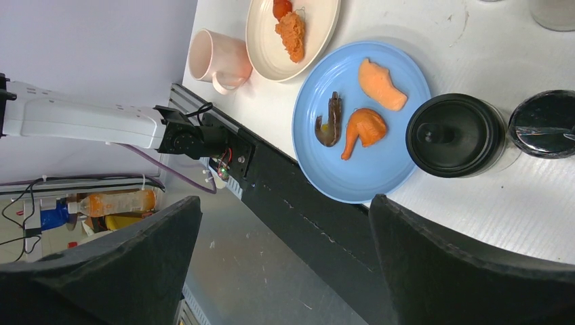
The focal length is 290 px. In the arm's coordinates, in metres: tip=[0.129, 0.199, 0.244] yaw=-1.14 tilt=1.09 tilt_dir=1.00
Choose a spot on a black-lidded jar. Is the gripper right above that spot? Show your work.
Black-lidded jar: at (460, 147)
Spot straight below the gripper: (444, 175)
Gap right in the image ≈ 0.045 m
Gap up in the image ≈ 0.028 m
Image right, in the arm's axes = (cos(yaw), sin(yaw)) = (cos(-1.14), sin(-1.14)) = (0.418, -0.909)
Image up, in the arm's axes = (-sin(yaw), cos(yaw)) = (0.909, 0.418)
Move = gap right × image right + gap up × image up = 0.045 × (0.418, -0.909) + 0.028 × (0.909, 0.418) = (0.044, -0.029) m
New position = tip + move = (0.129, 0.199) + (0.044, -0.029) = (0.173, 0.170) m
Length of the move = √(0.044² + (-0.029)²) = 0.053 m
Lined up (within 0.02 m)? 0.053 ≥ 0.02, so no
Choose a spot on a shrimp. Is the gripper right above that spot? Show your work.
Shrimp: at (328, 131)
Spot straight below the gripper: (444, 175)
Gap right in the image ≈ -0.148 m
Gap up in the image ≈ 0.055 m
Image right, in the arm's axes = (cos(yaw), sin(yaw)) = (cos(-1.14), sin(-1.14)) = (0.418, -0.909)
Image up, in the arm's axes = (-sin(yaw), cos(yaw)) = (0.909, 0.418)
Move = gap right × image right + gap up × image up = -0.148 × (0.418, -0.909) + 0.055 × (0.909, 0.418) = (-0.012, 0.158) m
New position = tip + move = (0.129, 0.199) + (-0.012, 0.158) = (0.117, 0.357) m
Length of the move = √((-0.012)² + 0.158²) = 0.158 m
Lined up (within 0.02 m)? 0.158 ≥ 0.02, so no
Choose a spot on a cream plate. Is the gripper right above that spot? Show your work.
Cream plate: at (272, 63)
Spot straight below the gripper: (444, 175)
Gap right in the image ≈ -0.274 m
Gap up in the image ≈ 0.178 m
Image right, in the arm's axes = (cos(yaw), sin(yaw)) = (cos(-1.14), sin(-1.14)) = (0.418, -0.909)
Image up, in the arm's axes = (-sin(yaw), cos(yaw)) = (0.909, 0.418)
Move = gap right × image right + gap up × image up = -0.274 × (0.418, -0.909) + 0.178 × (0.909, 0.418) = (0.047, 0.323) m
New position = tip + move = (0.129, 0.199) + (0.047, 0.323) = (0.176, 0.522) m
Length of the move = √(0.047² + 0.323²) = 0.326 m
Lined up (within 0.02 m)? 0.326 ≥ 0.02, so no
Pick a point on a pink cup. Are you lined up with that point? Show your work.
Pink cup: at (218, 60)
Spot straight below the gripper: (444, 175)
Gap right in the image ≈ -0.331 m
Gap up in the image ≈ 0.181 m
Image right, in the arm's axes = (cos(yaw), sin(yaw)) = (cos(-1.14), sin(-1.14)) = (0.418, -0.909)
Image up, in the arm's axes = (-sin(yaw), cos(yaw)) = (0.909, 0.418)
Move = gap right × image right + gap up × image up = -0.331 × (0.418, -0.909) + 0.181 × (0.909, 0.418) = (0.026, 0.377) m
New position = tip + move = (0.129, 0.199) + (0.026, 0.377) = (0.155, 0.576) m
Length of the move = √(0.026² + 0.377²) = 0.378 m
Lined up (within 0.02 m)? 0.378 ≥ 0.02, so no
